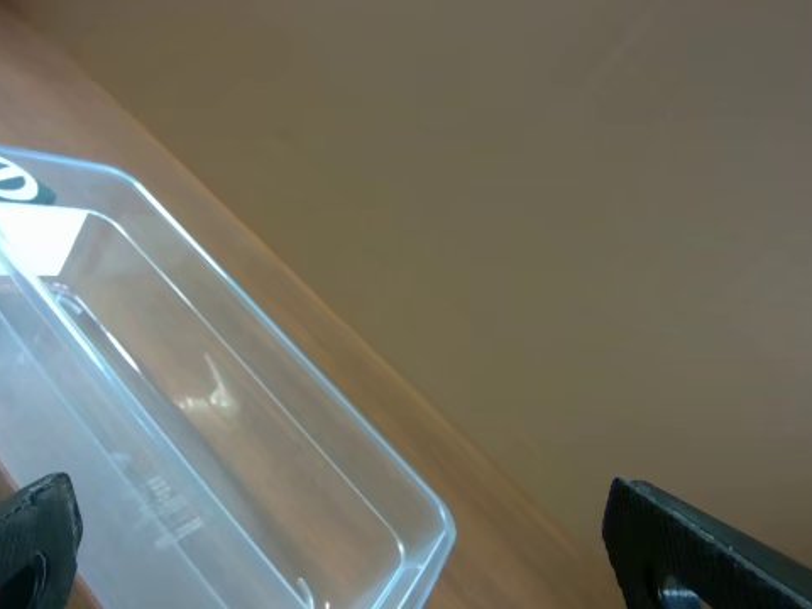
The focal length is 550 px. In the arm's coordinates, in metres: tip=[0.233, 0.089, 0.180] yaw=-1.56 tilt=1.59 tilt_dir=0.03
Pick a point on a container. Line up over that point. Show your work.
Container: at (263, 510)
Spot straight below the gripper: below the image
Error right in the image ~ 0.064 m
Error up in the image ~ 0.196 m
Image right, in the arm's axes = (cos(yaw), sin(yaw)) = (cos(-1.56), sin(-1.56)) = (0.011, -1.000)
Image up, in the arm's axes = (-sin(yaw), cos(yaw)) = (1.000, 0.011)
Move = error right * image right + error up * image up = 0.064 * (0.011, -1.000) + 0.196 * (1.000, 0.011) = (0.197, -0.062) m
New position = tip + move = (0.233, 0.089) + (0.197, -0.062) = (0.430, 0.027) m
Length of the move = sqrt(0.197**2 + (-0.062)**2) = 0.207 m
Already lined up (within 0.02 m)? 0.207 >= 0.02, so no
